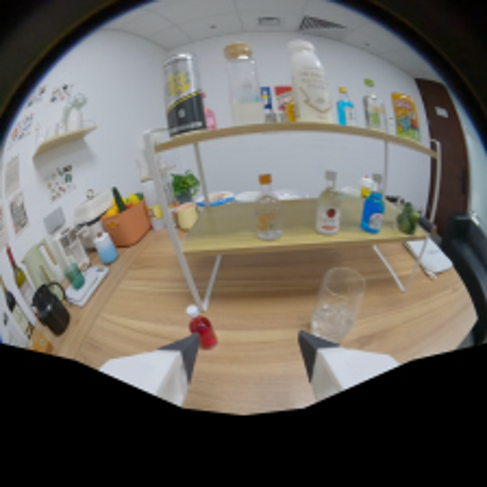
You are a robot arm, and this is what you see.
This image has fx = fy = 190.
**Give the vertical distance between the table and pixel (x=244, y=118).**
33.8 cm

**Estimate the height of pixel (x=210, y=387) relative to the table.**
0.0 cm

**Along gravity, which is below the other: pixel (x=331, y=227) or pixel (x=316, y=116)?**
pixel (x=331, y=227)

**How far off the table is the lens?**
30.8 cm

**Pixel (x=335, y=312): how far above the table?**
10.5 cm

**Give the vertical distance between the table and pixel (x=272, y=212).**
20.5 cm

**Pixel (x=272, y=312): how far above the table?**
0.0 cm

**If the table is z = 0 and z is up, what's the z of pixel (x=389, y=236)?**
15.9 cm

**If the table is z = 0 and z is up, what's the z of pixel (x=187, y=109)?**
36.6 cm

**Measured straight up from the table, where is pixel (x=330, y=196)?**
22.2 cm

